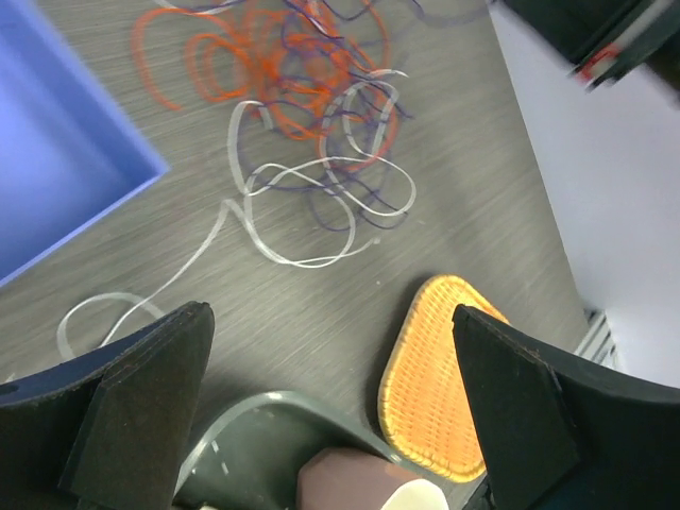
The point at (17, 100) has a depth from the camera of 26.3 centimetres.
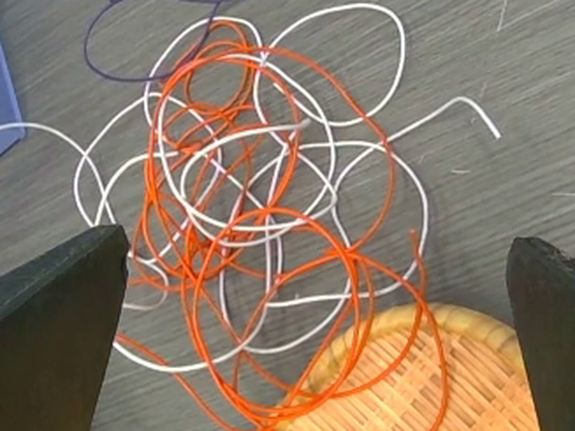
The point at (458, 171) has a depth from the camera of 29.9 centimetres.
